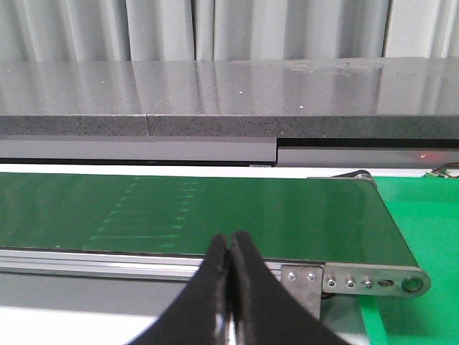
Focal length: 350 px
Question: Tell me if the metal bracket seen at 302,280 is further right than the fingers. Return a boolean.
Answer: True

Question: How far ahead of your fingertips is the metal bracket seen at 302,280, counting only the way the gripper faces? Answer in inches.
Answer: ~5.7 inches

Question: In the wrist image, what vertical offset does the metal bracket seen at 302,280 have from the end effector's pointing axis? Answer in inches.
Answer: Down: 4.9 inches

